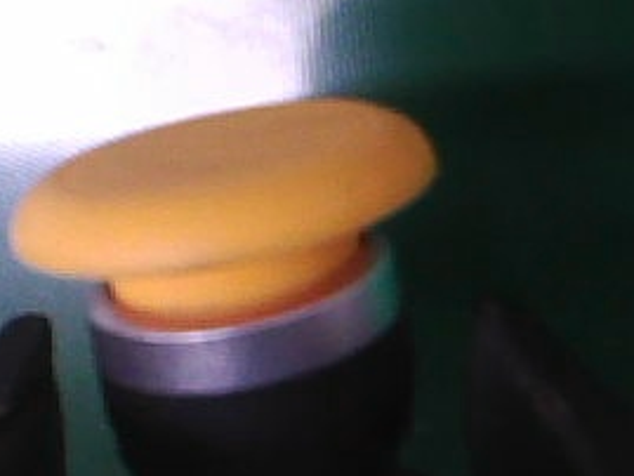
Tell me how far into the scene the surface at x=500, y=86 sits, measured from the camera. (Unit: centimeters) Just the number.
18.0
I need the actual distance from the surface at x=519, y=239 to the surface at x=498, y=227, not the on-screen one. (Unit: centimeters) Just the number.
0.4
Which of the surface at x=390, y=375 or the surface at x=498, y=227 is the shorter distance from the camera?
surface at x=390, y=375
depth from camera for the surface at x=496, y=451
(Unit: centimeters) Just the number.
8.8
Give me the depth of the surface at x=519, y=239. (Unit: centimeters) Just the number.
18.3
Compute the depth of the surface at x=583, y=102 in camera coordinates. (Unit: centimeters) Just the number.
17.9
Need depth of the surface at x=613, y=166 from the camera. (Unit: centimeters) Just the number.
18.0
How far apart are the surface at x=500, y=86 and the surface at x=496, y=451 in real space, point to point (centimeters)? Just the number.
10.1
